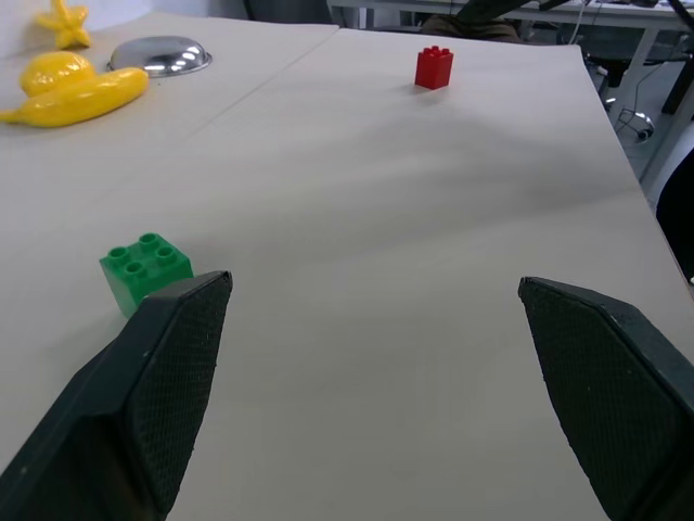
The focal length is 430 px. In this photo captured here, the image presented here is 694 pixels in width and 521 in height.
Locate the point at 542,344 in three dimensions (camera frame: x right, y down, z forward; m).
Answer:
(0.042, 0.018, 0.092)

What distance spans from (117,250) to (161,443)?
0.590ft

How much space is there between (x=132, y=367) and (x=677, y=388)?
0.253ft

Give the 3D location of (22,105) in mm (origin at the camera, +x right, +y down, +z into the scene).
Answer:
(-331, -159, 430)

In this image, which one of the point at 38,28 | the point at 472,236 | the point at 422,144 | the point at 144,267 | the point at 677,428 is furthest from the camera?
the point at 38,28

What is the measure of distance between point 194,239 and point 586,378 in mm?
260

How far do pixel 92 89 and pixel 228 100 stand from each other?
0.456 ft

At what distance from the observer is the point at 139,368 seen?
0.200 ft

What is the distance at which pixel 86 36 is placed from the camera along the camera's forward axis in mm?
644

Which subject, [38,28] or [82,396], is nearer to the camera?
[82,396]

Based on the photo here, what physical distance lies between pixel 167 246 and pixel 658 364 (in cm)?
20.8

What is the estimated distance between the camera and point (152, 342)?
65 millimetres

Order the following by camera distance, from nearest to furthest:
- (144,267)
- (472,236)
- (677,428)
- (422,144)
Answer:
1. (677,428)
2. (144,267)
3. (472,236)
4. (422,144)

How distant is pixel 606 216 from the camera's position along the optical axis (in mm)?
316

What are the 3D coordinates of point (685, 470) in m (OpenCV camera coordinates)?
(0.046, 0.028, 0.057)

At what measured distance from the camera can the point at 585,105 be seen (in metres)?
0.50

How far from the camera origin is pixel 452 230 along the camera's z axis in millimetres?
294

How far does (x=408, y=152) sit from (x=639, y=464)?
1.161 ft

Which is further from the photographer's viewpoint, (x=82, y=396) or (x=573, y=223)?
(x=573, y=223)

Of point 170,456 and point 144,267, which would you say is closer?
point 170,456

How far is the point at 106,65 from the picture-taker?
0.60m

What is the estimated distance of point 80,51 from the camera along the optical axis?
25.46 inches

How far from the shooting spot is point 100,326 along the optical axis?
0.23m
